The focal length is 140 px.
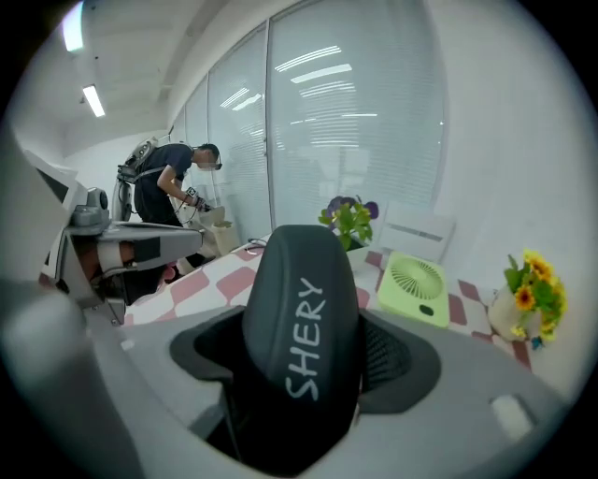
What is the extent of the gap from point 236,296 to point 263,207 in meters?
1.052

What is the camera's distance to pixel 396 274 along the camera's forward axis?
0.220 meters

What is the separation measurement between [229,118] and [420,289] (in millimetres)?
1744

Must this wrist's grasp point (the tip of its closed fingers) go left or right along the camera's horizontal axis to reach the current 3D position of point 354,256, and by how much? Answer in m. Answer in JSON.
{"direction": "right", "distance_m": 0.107}

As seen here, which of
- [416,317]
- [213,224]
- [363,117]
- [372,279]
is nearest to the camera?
[416,317]

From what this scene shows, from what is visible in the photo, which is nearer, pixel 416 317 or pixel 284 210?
pixel 416 317

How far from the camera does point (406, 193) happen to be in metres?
0.569

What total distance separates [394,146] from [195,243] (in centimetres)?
80.9

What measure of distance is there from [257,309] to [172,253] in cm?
12.9

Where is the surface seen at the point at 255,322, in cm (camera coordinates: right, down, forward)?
(-2.6, 4.8, 7.4)

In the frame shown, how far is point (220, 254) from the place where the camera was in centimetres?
154.8

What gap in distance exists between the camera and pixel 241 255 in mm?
336

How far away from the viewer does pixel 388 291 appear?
19.5cm

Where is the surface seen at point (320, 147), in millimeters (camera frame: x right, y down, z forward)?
(115, -535, 726)

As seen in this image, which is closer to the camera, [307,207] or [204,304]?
[204,304]

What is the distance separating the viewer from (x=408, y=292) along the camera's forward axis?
18.5 centimetres

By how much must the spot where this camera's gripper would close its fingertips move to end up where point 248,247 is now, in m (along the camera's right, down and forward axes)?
(-0.133, -0.033, 0.260)

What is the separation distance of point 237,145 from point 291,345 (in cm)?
148.7

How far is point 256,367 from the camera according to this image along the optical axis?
0.061m

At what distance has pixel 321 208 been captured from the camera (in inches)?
34.54

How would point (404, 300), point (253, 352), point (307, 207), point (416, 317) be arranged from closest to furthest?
point (253, 352) < point (416, 317) < point (404, 300) < point (307, 207)

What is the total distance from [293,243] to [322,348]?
2.56 inches

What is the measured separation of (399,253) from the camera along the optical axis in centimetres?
27.0

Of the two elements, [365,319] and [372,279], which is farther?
[372,279]

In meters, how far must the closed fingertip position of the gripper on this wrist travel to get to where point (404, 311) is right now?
0.174

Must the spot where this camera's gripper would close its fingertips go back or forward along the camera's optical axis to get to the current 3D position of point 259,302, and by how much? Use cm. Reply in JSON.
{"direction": "back", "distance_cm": 2.6}

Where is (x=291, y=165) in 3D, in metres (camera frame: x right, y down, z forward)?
(-0.061, -0.505, 0.885)
